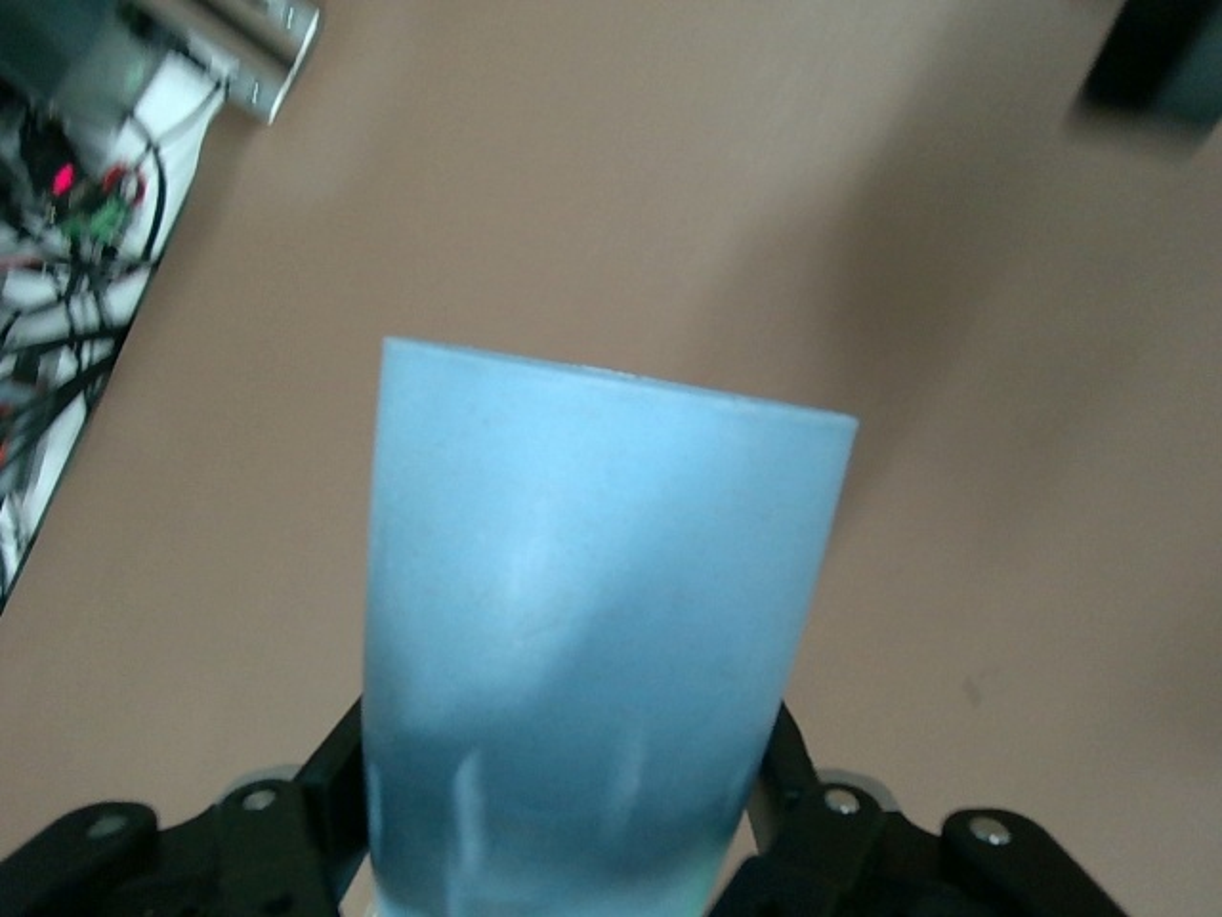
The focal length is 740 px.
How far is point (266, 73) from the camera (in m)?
0.520
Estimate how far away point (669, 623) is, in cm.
10.0
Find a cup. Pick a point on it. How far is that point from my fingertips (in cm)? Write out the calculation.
Where the fingertips would meet: at (570, 746), depth: about 16.4 cm
Cup: at (596, 539), depth: about 9.4 cm
Forward = object depth - fingertip depth = 9.4 - 16.4 = -7.0 cm
Right of the fingertips: about 0.8 cm
Down from the fingertips: about -5.3 cm
Straight-line distance = sqrt(forward^2 + right^2 + down^2) = sqrt((-7.0)^2 + 0.8^2 + (-5.3)^2) = 8.8 cm
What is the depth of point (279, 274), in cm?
55.2
